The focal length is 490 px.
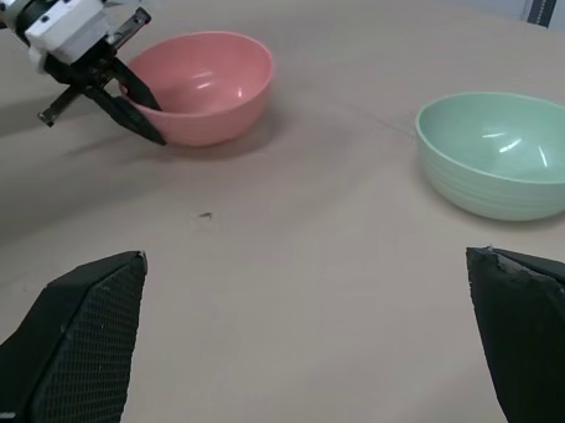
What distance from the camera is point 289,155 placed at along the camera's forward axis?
42.7cm

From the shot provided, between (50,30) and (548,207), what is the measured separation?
1.168 feet

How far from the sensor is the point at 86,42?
1.172 feet

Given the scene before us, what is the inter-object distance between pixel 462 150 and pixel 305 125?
0.146 m

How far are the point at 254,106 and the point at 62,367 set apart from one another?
36.0 cm

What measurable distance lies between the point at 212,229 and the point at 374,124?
0.663 ft

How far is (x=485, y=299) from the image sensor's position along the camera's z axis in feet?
0.314

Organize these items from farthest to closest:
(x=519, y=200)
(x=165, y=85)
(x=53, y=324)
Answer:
(x=165, y=85) → (x=519, y=200) → (x=53, y=324)

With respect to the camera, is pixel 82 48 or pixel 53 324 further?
pixel 82 48

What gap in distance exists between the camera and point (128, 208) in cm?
37.4

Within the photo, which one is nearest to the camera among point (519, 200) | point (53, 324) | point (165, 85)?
point (53, 324)

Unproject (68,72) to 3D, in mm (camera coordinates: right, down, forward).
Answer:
(-166, -108, 371)

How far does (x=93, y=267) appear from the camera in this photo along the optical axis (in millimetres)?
88

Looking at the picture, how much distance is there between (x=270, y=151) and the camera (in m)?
0.431

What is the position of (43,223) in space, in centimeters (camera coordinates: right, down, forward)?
(-18.0, 0.9, 36.2)

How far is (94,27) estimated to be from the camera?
35.6 centimetres

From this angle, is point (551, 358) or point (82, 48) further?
point (82, 48)

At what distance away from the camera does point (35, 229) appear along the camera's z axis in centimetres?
35.7

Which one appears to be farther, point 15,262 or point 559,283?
point 15,262

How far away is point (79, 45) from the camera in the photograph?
355mm

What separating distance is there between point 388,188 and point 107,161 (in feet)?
0.785

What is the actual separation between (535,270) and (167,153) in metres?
0.380

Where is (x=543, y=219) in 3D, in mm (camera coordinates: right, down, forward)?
(182, 6, 350)
